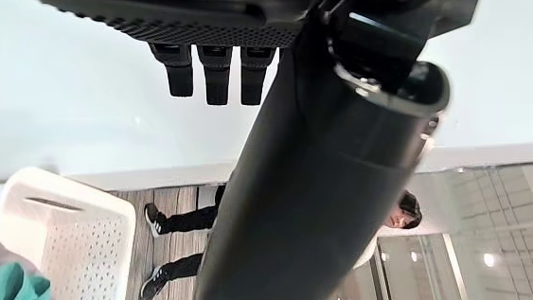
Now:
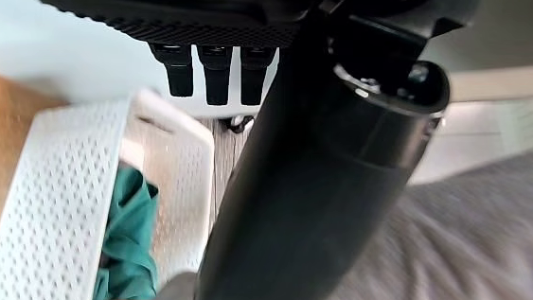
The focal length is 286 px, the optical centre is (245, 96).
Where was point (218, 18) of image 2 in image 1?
on the gripper
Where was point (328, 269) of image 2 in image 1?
on the gripper
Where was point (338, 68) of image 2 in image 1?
on the gripper
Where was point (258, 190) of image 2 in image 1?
on the gripper
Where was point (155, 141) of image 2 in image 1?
[63, 217]
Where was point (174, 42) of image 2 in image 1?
on the gripper
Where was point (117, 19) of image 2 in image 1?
on the gripper
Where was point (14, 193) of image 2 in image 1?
out of view
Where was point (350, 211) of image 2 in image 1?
on the gripper
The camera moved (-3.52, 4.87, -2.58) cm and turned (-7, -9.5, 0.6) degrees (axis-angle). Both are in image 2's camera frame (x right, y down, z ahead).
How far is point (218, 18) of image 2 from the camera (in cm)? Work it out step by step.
In image 1: it moves with the camera, so can't triangulate
Depth by eye ≈ 7.1 cm
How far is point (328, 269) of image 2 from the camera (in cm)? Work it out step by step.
In image 1: it moves with the camera, so can't triangulate
Depth by eye ≈ 7.2 cm
